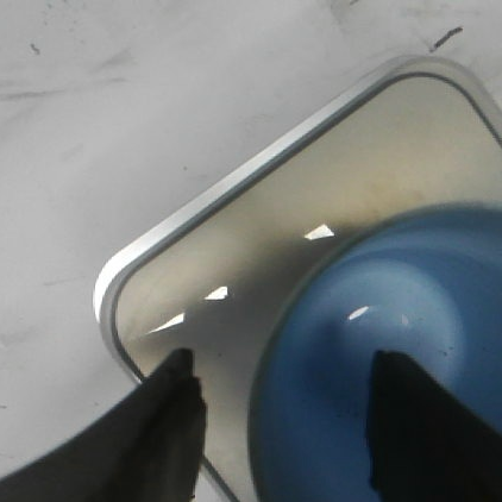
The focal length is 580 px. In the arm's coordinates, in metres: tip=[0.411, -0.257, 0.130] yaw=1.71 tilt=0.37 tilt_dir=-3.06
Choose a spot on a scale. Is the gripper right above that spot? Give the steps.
Scale: at (269, 226)
Going straight down, the gripper lands at: (284, 390)
Error right in the picture: about -0.005 m
Error up in the picture: about 0.044 m
Picture right, in the arm's axes = (cos(yaw), sin(yaw)) = (cos(1.71), sin(1.71)) = (-0.139, 0.990)
Picture up, in the arm's axes = (-sin(yaw), cos(yaw)) = (-0.990, -0.139)
Move = error right * picture right + error up * picture up = -0.005 * (-0.139, 0.990) + 0.044 * (-0.990, -0.139) = (-0.043, -0.011) m
Goal = tip + move = (0.411, -0.257) + (-0.043, -0.011) = (0.368, -0.268) m
Length of the move = sqrt((-0.043)^2 + (-0.011)^2) = 0.044 m
Lined up (within 0.02 m)? 0.044 >= 0.02, so no
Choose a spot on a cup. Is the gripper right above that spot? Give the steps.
Cup: at (482, 357)
Going straight down, the gripper lands at: (284, 390)
Error right in the picture: about 0.052 m
Error up in the picture: about 0.011 m
Picture right, in the arm's axes = (cos(yaw), sin(yaw)) = (cos(1.71), sin(1.71)) = (-0.139, 0.990)
Picture up, in the arm's axes = (-sin(yaw), cos(yaw)) = (-0.990, -0.139)
Move = error right * picture right + error up * picture up = 0.052 * (-0.139, 0.990) + 0.011 * (-0.990, -0.139) = (-0.018, 0.050) m
Goal = tip + move = (0.411, -0.257) + (-0.018, 0.050) = (0.393, -0.207) m
Length of the move = sqrt((-0.018)^2 + 0.050^2) = 0.053 m
Lined up (within 0.02 m)? 0.053 >= 0.02, so no
